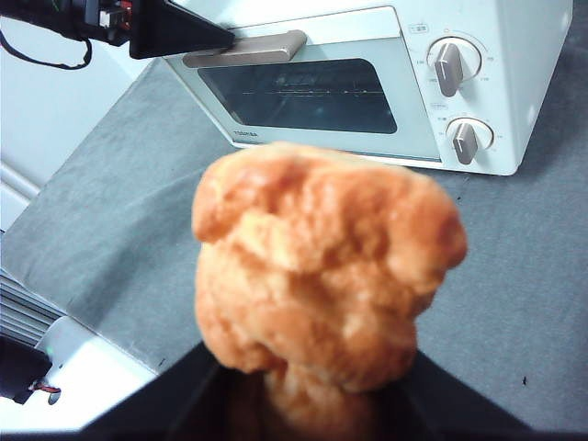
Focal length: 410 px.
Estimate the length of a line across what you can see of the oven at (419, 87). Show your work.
Real span ≈ 38.2 cm
Edge pixels: (186, 87), (547, 87)
Span in pixels = 547 − 186 = 361 px
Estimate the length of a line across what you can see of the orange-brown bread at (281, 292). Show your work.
Real span ≈ 4.6 cm
Edge pixels: (196, 292), (435, 292)
Span in pixels = 435 − 196 = 239 px
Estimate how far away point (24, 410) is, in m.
0.500
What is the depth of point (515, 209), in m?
0.372
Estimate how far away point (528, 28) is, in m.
0.300
